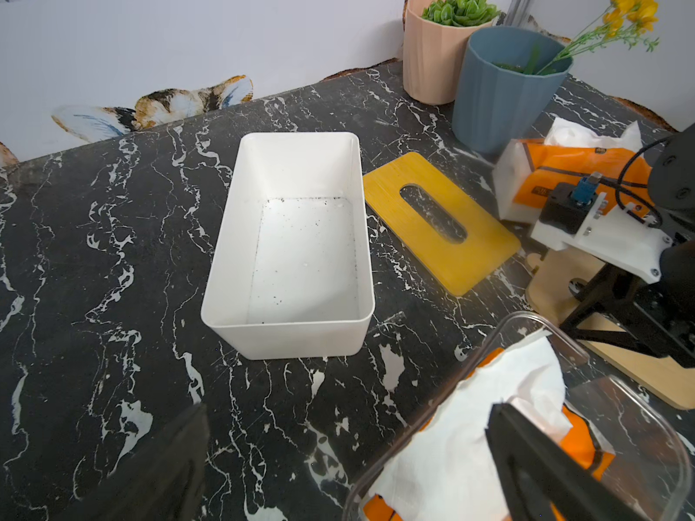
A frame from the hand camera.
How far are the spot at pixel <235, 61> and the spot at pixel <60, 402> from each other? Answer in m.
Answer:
0.491 metres
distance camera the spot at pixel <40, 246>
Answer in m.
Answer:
0.345 metres
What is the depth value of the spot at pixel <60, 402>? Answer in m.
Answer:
0.264 metres
